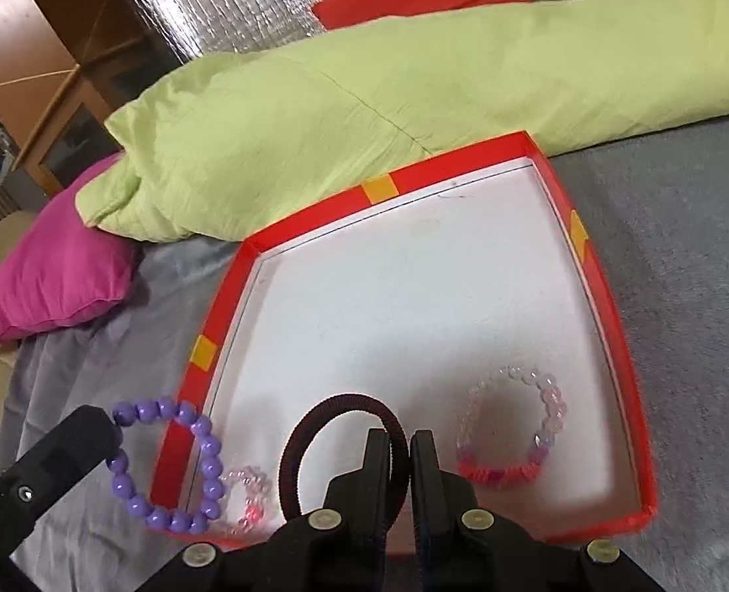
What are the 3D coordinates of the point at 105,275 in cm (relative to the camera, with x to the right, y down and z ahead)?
(-36.1, -3.7, 48.4)

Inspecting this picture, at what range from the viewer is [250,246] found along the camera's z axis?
371mm

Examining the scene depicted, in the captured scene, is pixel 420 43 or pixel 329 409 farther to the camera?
pixel 420 43

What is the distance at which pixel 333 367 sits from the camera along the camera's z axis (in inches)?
9.24

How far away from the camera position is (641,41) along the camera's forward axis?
21.4cm

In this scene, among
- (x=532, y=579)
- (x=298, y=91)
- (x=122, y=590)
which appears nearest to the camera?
(x=532, y=579)

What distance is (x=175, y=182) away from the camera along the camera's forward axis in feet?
1.248

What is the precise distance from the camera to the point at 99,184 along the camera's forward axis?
454 millimetres

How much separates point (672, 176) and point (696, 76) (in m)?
0.103

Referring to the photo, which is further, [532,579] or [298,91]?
[298,91]

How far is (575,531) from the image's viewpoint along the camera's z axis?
11.3 cm

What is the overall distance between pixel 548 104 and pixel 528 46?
0.054m

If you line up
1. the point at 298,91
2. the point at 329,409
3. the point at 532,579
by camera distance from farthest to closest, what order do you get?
the point at 298,91 > the point at 329,409 > the point at 532,579

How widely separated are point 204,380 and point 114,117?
411 millimetres

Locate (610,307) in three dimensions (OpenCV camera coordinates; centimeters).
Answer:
(9.8, 0.3, 14.1)

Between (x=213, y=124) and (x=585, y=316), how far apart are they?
1.193ft

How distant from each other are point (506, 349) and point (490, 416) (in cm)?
3.6

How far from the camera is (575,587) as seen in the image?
5.5 centimetres

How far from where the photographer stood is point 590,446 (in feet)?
0.436

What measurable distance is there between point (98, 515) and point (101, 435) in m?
0.266

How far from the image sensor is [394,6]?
64.9cm

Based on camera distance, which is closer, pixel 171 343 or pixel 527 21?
pixel 527 21

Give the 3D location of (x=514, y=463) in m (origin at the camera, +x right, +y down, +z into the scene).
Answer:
(0.060, 0.067, 0.144)
